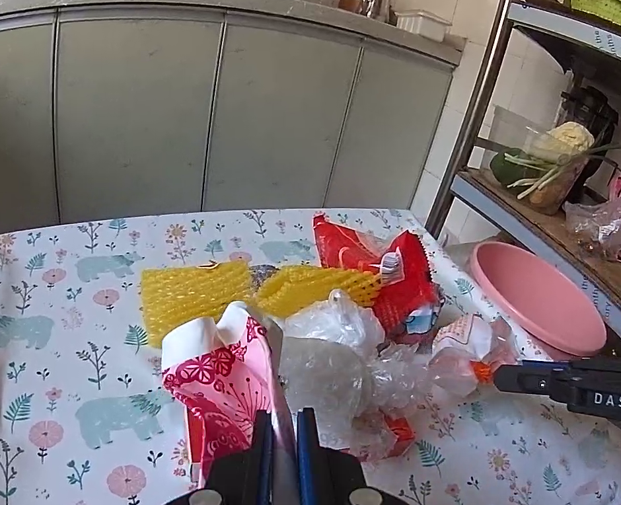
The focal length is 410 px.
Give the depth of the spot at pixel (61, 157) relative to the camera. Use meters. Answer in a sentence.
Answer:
The spot at pixel (61, 157) is at a depth of 0.84 meters.
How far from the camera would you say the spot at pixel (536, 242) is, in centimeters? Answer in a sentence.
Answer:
From the viewpoint of this photo, the spot at pixel (536, 242) is 64 centimeters away.
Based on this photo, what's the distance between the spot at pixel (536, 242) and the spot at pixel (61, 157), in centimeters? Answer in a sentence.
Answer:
The distance from the spot at pixel (536, 242) to the spot at pixel (61, 157) is 103 centimeters.
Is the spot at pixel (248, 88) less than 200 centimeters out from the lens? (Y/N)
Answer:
Y
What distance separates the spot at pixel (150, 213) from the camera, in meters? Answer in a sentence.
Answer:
The spot at pixel (150, 213) has a depth from the camera of 1.04 meters.
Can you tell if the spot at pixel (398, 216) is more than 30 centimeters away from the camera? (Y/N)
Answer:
Y
